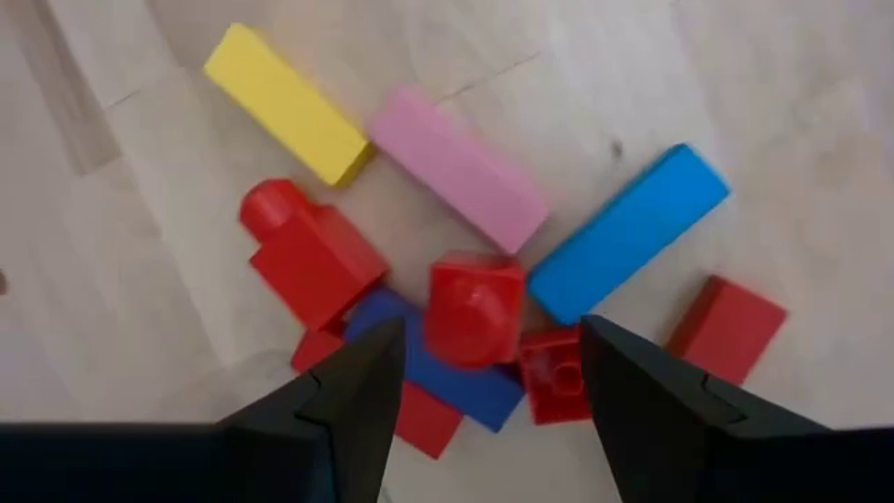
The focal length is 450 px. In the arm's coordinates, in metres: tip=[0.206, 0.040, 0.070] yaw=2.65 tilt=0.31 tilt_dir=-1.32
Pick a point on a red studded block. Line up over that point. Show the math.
Red studded block: at (472, 310)
Where the gripper would land: (504, 305)
Gap right in the picture ≈ -0.008 m
Gap up in the picture ≈ -0.001 m
Picture right, in the arm's axes = (cos(yaw), sin(yaw)) = (cos(2.65), sin(2.65)) = (-0.882, 0.472)
Picture up, in the arm's axes = (-sin(yaw), cos(yaw)) = (-0.472, -0.882)
Move = gap right × picture right + gap up × picture up = -0.008 × (-0.882, 0.472) + (-0.001) × (-0.472, -0.882) = (0.008, -0.003) m
Target = tip + move = (0.206, 0.040) + (0.008, -0.003) = (0.214, 0.037) m
Length of the move = √(0.008² + (-0.003)²) = 0.009 m
Lined up before the move (within 0.02 m)? 0.009 < 0.02, so yes
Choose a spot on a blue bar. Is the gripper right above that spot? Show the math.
Blue bar: at (629, 231)
Where the gripper would land: (504, 305)
Gap right in the picture ≈ 0.040 m
Gap up in the picture ≈ 0.020 m
Picture right, in the arm's axes = (cos(yaw), sin(yaw)) = (cos(2.65), sin(2.65)) = (-0.882, 0.472)
Picture up, in the arm's axes = (-sin(yaw), cos(yaw)) = (-0.472, -0.882)
Move = gap right × picture right + gap up × picture up = 0.040 × (-0.882, 0.472) + 0.020 × (-0.472, -0.882) = (-0.045, 0.001) m
Target = tip + move = (0.206, 0.040) + (-0.045, 0.001) = (0.161, 0.041) m
Length of the move = √((-0.045)² + 0.001²) = 0.045 m
Lined up (within 0.02 m)? 0.045 ≥ 0.02, so no
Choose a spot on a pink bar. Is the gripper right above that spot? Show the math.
Pink bar: at (458, 168)
Where the gripper would land: (504, 305)
Gap right in the picture ≈ -0.022 m
Gap up in the picture ≈ 0.043 m
Picture right, in the arm's axes = (cos(yaw), sin(yaw)) = (cos(2.65), sin(2.65)) = (-0.882, 0.472)
Picture up, in the arm's axes = (-sin(yaw), cos(yaw)) = (-0.472, -0.882)
Move = gap right × picture right + gap up × picture up = -0.022 × (-0.882, 0.472) + 0.043 × (-0.472, -0.882) = (-0.001, -0.048) m
Target = tip + move = (0.206, 0.040) + (-0.001, -0.048) = (0.205, -0.008) m
Length of the move = √((-0.001)² + (-0.048)²) = 0.048 m
Lined up (within 0.02 m)? 0.048 ≥ 0.02, so no
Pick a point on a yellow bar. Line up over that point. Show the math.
Yellow bar: at (287, 105)
Where the gripper would land: (504, 305)
Gap right in the picture ≈ -0.090 m
Gap up in the picture ≈ 0.066 m
Picture right, in the arm's axes = (cos(yaw), sin(yaw)) = (cos(2.65), sin(2.65)) = (-0.882, 0.472)
Picture up, in the arm's axes = (-sin(yaw), cos(yaw)) = (-0.472, -0.882)
Move = gap right × picture right + gap up × picture up = -0.090 × (-0.882, 0.472) + 0.066 × (-0.472, -0.882) = (0.048, -0.101) m
Target = tip + move = (0.206, 0.040) + (0.048, -0.101) = (0.254, -0.061) m
Length of the move = √(0.048² + (-0.101)²) = 0.112 m
Lined up before the move (within 0.02 m)? 0.112 ≥ 0.02, so no
